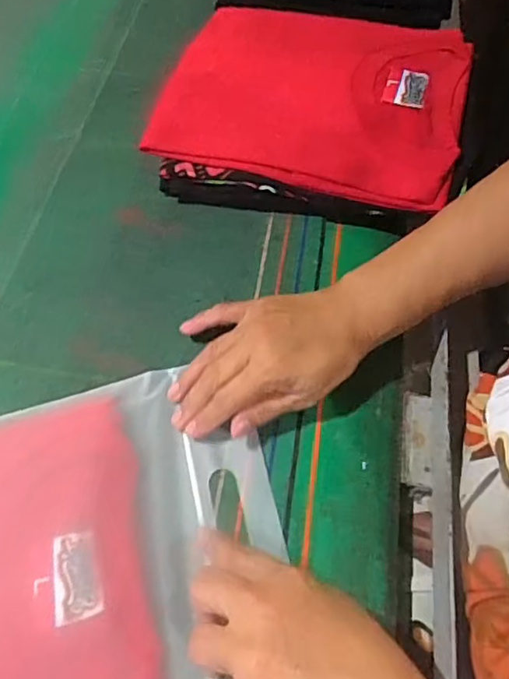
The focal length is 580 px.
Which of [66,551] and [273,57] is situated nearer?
[66,551]

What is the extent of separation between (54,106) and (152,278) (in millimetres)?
244

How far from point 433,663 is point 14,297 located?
40.3cm

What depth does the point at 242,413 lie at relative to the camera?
41.5cm

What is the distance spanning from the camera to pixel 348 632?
12.65 inches

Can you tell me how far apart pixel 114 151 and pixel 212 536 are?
364 mm

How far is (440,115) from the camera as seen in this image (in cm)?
48.1

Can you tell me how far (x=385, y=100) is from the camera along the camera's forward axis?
489 millimetres

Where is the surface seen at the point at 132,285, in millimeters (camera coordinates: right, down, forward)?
(-103, -48, 496)

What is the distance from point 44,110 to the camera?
0.578 meters

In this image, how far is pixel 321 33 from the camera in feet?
1.732

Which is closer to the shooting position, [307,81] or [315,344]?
[315,344]

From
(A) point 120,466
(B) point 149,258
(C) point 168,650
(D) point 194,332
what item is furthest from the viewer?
(B) point 149,258

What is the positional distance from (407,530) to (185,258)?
0.273 meters

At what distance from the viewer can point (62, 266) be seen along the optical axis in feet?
1.639

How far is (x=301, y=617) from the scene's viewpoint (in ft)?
1.062

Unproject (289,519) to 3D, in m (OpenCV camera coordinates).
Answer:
(0.025, 0.119, 0.420)

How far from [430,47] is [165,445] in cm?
43.7

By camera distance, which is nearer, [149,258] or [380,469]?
[380,469]

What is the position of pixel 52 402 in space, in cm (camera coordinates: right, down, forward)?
(-14.8, 4.3, 44.5)

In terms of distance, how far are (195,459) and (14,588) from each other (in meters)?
0.129

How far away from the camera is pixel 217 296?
486mm

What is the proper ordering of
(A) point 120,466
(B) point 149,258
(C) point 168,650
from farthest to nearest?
(B) point 149,258 → (A) point 120,466 → (C) point 168,650
